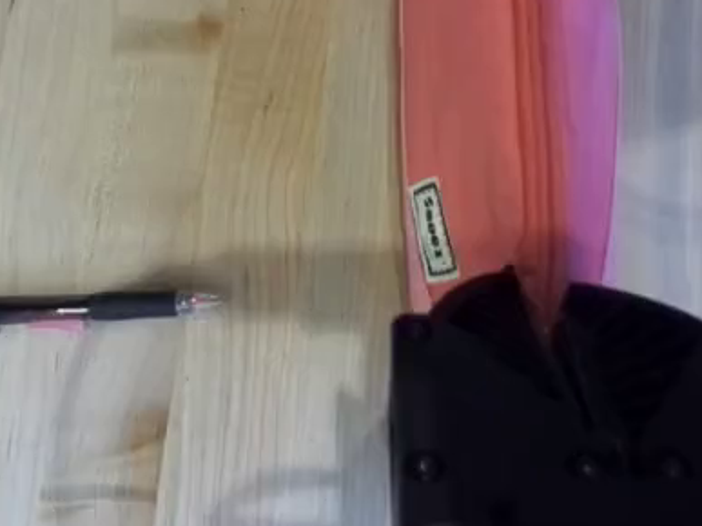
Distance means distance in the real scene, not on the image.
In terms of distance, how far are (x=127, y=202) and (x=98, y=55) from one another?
6.6 cm

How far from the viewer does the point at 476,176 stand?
0.202m

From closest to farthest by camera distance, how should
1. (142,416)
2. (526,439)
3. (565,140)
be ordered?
(526,439)
(565,140)
(142,416)

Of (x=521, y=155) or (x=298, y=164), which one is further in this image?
(x=298, y=164)

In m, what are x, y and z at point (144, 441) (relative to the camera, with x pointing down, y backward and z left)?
(0.071, -0.270, 0.082)

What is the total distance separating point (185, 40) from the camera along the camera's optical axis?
289mm

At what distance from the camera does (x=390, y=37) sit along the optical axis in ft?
0.950

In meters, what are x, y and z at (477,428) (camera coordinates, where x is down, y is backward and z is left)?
(0.031, -0.125, -0.024)

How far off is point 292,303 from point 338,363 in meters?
0.031

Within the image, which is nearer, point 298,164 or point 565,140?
point 565,140

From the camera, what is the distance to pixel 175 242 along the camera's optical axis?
0.916 ft

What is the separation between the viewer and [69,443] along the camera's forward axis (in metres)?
0.270

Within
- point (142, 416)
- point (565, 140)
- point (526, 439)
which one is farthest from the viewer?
point (142, 416)

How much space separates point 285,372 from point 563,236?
0.443 feet

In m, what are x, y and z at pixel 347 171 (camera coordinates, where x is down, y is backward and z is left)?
(-0.039, -0.283, 0.001)

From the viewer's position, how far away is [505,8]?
19.4cm

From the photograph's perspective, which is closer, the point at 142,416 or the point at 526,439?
the point at 526,439

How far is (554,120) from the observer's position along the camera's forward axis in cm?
18.6

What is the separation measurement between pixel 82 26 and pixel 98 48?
0.041ft

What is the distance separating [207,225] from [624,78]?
0.636ft

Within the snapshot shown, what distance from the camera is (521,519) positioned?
10.6cm

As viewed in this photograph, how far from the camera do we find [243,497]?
26.8 cm

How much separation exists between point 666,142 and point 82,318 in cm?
25.8
